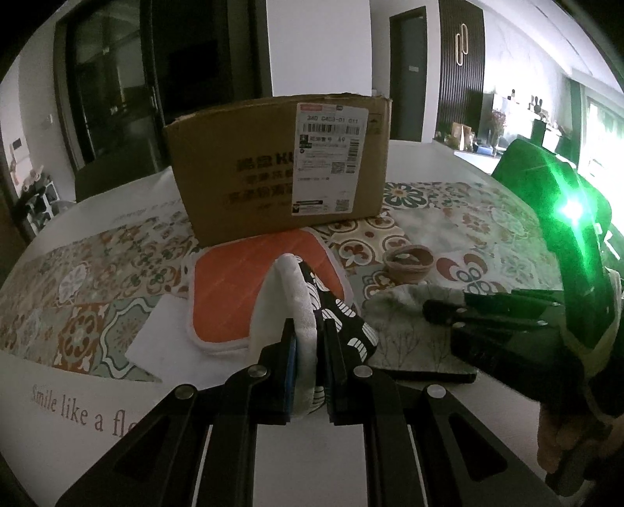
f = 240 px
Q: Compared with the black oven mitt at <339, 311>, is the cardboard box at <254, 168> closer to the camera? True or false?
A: false
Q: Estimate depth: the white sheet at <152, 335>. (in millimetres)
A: 181 mm
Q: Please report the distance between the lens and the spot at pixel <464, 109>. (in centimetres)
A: 185.5 cm
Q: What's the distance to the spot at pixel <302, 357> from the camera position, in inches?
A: 3.8 in
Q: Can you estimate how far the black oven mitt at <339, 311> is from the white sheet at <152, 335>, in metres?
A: 0.171 m
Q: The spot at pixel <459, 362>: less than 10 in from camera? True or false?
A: true
